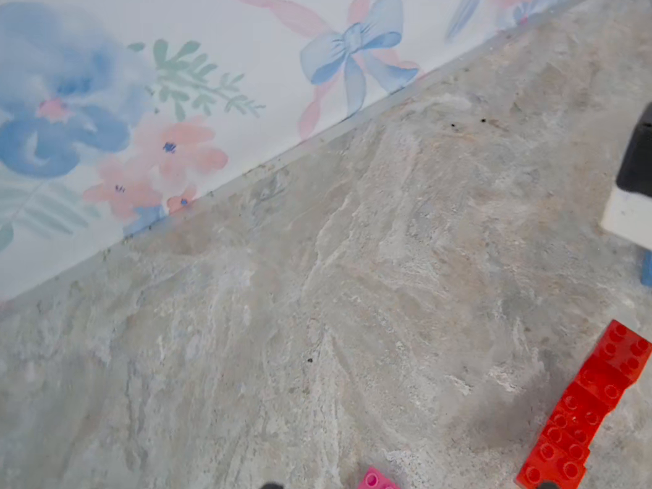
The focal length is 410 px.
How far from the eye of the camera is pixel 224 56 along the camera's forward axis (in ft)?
1.51

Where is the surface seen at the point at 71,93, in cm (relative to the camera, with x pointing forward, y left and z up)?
(43.0, 21.7, 12.5)

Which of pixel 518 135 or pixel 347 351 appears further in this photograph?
pixel 518 135

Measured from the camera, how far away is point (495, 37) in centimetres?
56.9

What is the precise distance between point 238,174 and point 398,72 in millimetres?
242

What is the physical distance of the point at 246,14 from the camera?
0.44 m

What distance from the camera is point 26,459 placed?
1.356 ft

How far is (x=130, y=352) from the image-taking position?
1.457ft

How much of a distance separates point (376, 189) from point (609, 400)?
1.007 feet

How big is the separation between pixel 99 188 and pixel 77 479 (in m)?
0.26

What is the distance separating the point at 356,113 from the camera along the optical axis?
0.55 m

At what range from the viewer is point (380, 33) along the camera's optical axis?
511 millimetres

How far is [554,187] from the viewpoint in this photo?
415 millimetres

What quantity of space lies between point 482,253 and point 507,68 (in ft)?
0.91

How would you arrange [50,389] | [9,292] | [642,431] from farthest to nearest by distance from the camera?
[9,292]
[50,389]
[642,431]

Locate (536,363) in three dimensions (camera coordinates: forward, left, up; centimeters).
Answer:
(32.9, -18.3, -9.7)

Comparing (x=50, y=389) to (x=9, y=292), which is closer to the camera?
(x=50, y=389)

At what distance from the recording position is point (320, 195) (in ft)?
1.61

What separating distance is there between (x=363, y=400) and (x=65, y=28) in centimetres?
37.8

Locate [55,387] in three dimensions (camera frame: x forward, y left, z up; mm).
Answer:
(444, 244, -126)

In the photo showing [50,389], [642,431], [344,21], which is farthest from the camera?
[344,21]

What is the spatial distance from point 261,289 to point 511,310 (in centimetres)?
24.9

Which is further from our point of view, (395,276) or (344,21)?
(344,21)
